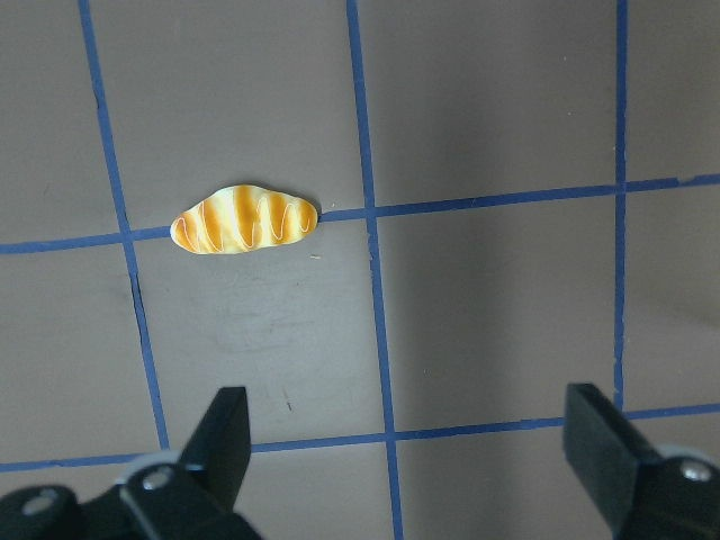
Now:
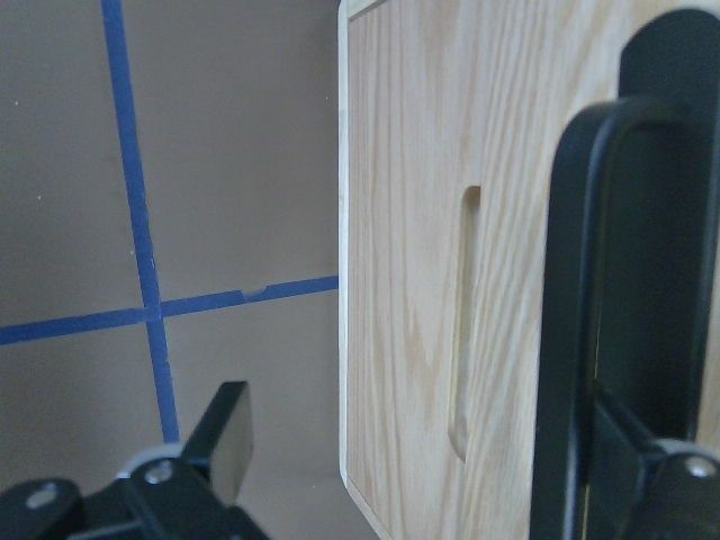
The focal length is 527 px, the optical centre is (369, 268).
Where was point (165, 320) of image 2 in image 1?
[627, 194]
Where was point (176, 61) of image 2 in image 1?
[655, 25]
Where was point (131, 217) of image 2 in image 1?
[616, 126]
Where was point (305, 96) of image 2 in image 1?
out of view
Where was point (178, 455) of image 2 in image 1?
on the gripper
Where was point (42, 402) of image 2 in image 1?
[552, 239]
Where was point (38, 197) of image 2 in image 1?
[568, 113]
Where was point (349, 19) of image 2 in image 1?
out of view
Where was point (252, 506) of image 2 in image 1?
[664, 335]
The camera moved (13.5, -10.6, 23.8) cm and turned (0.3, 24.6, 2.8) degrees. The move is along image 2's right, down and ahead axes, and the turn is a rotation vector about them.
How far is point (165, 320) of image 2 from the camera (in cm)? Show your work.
In image 1: (627, 194)
Lens distortion: small
Without the rotation = (627, 194) rotated by (-0.3, -24.6, -2.8) degrees = (379, 198)
Shift in x = 379 - 165 = 214 px
Pixels from centre = 379 - 369 = 10 px
Depth = (focal length × move right - pixels from centre × move ahead) / shift = (527 × 13.5 - 10 × 23.8) / 214 = (7114.5 - 238) / 214 = 6876.5 / 214 = 32.1 cm
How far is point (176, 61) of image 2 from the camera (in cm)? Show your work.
In image 1: (655, 25)
Lens distortion: small
Without the rotation = (655, 25) rotated by (-0.3, -24.6, -2.8) degrees = (394, 49)
Shift in x = 394 - 176 = 218 px
Pixels from centre = 394 - 369 = 25 px
Depth = (focal length × move right - pixels from centre × move ahead) / shift = (527 × 13.5 - 25 × 23.8) / 218 = (7114.5 - 595) / 218 = 6519.5 / 218 = 29.9 cm
